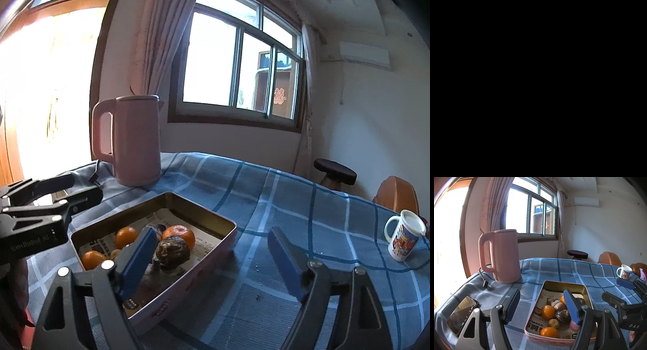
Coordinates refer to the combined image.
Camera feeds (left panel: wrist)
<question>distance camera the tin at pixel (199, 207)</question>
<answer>approx. 274 millimetres</answer>
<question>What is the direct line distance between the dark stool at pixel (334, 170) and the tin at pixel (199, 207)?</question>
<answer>approx. 1963 millimetres</answer>
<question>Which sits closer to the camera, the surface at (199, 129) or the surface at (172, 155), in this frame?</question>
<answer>the surface at (172, 155)</answer>
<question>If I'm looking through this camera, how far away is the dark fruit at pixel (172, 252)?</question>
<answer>approx. 169 millimetres</answer>
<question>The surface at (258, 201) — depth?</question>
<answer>approx. 379 millimetres</answer>
